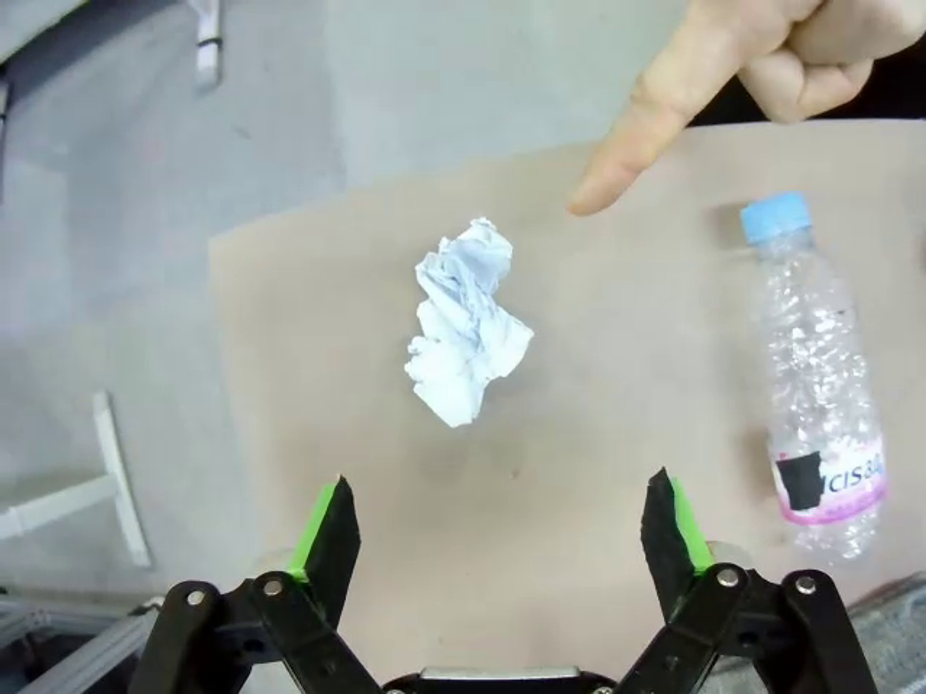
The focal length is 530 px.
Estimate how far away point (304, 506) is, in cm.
24.2
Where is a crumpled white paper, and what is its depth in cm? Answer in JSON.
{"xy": [466, 321], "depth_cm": 21.2}
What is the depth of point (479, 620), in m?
0.238
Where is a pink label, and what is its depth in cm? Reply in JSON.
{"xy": [850, 487], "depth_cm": 17.5}
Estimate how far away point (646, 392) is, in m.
0.231
